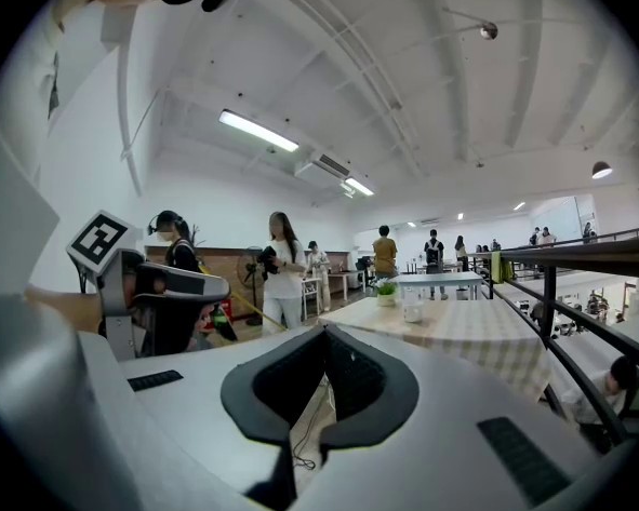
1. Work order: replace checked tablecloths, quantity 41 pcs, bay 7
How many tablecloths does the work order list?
41 pcs
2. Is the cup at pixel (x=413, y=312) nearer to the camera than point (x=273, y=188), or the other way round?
the cup at pixel (x=413, y=312)
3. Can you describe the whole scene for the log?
A fisheye view of a bright, white-walled room with strip lights and exposed beams on the ceiling. Several people stand around near tables, and a black railing on the right overlooks a lower area. Grey and black gripper hardware fills the foreground.
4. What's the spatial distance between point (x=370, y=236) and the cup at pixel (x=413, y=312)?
15.7 ft
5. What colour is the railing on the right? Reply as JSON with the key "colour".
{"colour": "black"}
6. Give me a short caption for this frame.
Wide-angle view of a busy indoor workspace
